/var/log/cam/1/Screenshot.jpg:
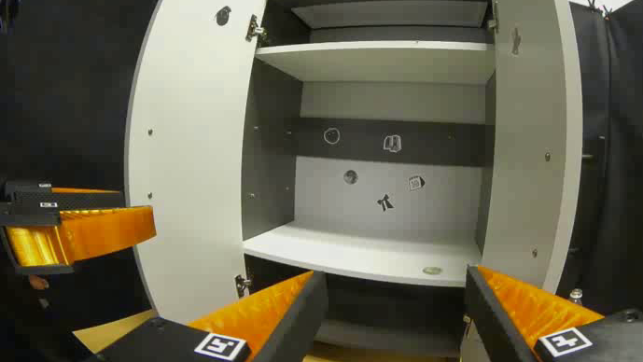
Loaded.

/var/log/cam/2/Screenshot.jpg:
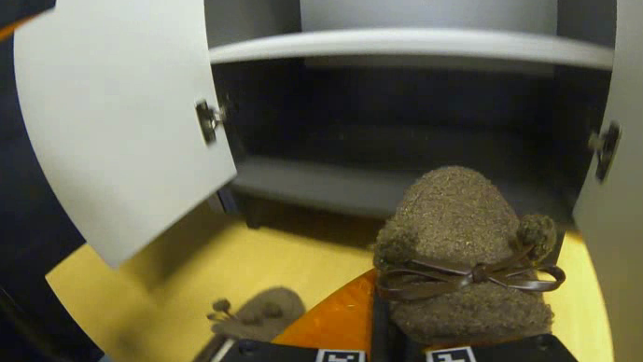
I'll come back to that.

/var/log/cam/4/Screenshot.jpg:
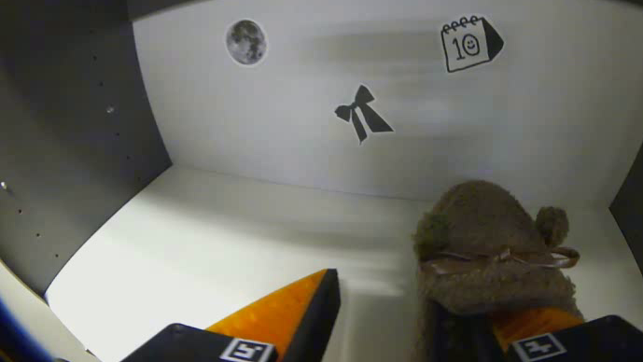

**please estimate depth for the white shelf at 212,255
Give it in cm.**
Around 22.8 centimetres

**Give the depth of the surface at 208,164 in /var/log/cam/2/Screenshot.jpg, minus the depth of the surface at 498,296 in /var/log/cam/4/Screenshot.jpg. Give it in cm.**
30.4 centimetres

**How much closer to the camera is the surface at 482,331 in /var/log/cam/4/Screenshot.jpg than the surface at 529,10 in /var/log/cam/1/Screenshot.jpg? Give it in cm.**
10.7 centimetres

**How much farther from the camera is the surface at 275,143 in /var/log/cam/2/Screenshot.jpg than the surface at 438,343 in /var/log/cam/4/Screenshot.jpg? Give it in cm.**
43.2 centimetres

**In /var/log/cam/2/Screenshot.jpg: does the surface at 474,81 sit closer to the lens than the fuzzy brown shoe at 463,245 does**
Nope

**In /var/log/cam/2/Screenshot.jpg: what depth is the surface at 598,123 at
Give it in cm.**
Around 18.3 centimetres

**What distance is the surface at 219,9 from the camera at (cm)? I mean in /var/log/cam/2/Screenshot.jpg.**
Around 33.9 centimetres

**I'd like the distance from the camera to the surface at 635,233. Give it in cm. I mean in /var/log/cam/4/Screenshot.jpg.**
Around 13.5 centimetres

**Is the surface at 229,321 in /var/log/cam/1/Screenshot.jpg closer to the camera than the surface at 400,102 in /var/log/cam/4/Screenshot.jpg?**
Yep

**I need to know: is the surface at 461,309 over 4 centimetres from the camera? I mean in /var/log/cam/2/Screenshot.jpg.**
Yep

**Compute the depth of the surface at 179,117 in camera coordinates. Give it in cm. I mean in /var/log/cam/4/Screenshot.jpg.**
Around 29.3 centimetres

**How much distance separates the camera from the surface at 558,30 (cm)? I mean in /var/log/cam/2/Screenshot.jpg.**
Around 30.7 centimetres

